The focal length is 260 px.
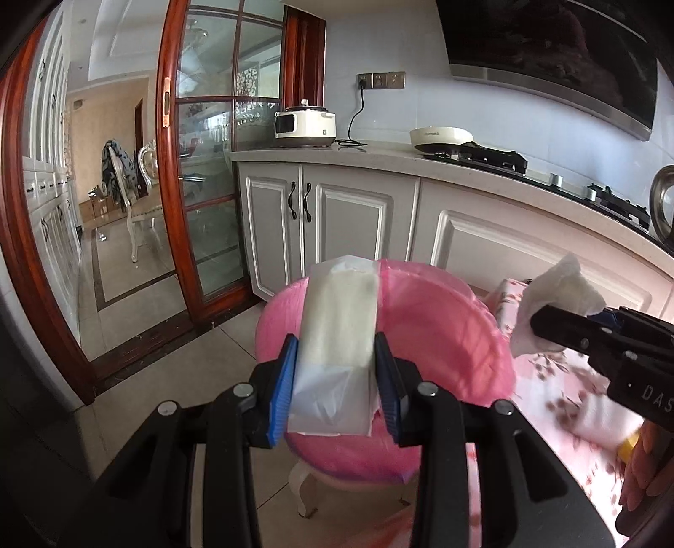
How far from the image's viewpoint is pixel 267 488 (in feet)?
1.844

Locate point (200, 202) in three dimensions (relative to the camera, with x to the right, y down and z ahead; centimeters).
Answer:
(-62.8, -34.3, 104.9)

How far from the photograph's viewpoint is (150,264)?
5.760 feet

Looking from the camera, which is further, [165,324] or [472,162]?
[165,324]

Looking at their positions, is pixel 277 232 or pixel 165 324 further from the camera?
pixel 165 324

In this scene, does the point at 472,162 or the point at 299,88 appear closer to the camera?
the point at 472,162

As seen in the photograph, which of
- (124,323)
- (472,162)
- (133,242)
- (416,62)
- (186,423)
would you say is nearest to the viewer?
(186,423)

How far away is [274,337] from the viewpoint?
0.755 feet

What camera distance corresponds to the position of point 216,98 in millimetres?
883

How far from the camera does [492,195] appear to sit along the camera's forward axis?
1.495 ft

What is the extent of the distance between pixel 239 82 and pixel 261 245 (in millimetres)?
830

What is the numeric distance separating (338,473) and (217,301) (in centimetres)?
124.1

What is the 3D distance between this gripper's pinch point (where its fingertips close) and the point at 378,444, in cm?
8.2

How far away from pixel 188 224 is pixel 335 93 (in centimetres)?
100.3

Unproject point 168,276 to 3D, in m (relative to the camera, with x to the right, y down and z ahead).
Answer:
(-1.211, -0.005, 1.593)

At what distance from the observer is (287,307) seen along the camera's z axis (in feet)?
0.902

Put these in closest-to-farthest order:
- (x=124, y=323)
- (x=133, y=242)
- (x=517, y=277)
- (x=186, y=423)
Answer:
(x=186, y=423) → (x=517, y=277) → (x=124, y=323) → (x=133, y=242)

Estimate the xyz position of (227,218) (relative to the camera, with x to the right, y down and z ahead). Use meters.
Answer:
(-0.546, -0.298, 1.204)

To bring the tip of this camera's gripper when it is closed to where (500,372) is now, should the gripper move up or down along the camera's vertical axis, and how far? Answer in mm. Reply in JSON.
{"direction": "down", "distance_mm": 45}

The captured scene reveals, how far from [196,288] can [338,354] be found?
1222mm

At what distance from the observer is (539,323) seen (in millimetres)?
110

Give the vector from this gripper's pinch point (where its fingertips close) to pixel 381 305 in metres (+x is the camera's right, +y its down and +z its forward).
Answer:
(0.062, 0.004, 0.221)

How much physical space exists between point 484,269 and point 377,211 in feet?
1.019

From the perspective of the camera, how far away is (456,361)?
26.7 centimetres

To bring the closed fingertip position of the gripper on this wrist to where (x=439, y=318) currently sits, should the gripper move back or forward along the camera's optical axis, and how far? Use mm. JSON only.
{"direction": "forward", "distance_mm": 173}

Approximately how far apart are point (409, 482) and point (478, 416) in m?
0.168

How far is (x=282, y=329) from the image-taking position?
0.252 metres
